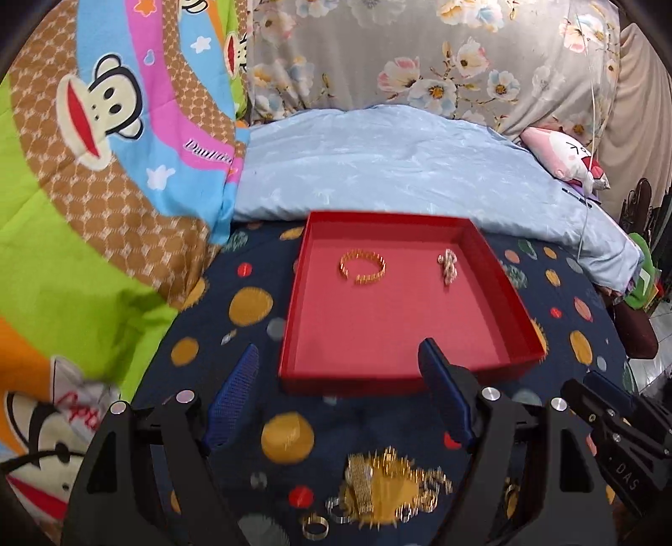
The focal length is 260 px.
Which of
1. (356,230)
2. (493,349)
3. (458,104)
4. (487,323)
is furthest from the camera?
(458,104)

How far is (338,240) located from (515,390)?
0.997 ft

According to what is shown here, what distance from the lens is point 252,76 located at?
0.742m

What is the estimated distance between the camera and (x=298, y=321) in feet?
0.862

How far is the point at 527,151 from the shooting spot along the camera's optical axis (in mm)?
831

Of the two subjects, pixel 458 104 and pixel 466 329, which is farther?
pixel 458 104

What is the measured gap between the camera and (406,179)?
47.5 cm

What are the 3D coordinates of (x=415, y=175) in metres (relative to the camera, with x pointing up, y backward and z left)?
(0.202, -0.494, -0.165)

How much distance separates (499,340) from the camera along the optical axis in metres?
0.246

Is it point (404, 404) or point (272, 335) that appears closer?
point (404, 404)

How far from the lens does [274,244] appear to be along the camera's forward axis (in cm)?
37.2

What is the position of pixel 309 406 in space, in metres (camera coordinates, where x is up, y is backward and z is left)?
(-0.116, -0.205, 0.023)

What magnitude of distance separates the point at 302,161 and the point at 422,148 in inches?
14.45

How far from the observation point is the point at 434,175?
50.7 centimetres

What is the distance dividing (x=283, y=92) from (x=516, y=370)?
46.73 inches

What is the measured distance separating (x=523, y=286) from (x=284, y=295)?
1.110 ft

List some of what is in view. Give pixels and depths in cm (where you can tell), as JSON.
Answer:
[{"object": "silver bracelet", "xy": [447, 267]}, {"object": "light blue quilt", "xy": [378, 168], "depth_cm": 51.5}, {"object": "gold bracelet", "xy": [362, 268]}, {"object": "monkey-print blanket", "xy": [105, 168]}, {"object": "red tray", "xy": [496, 273], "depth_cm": 27.4}]

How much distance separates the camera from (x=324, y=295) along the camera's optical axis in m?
0.299
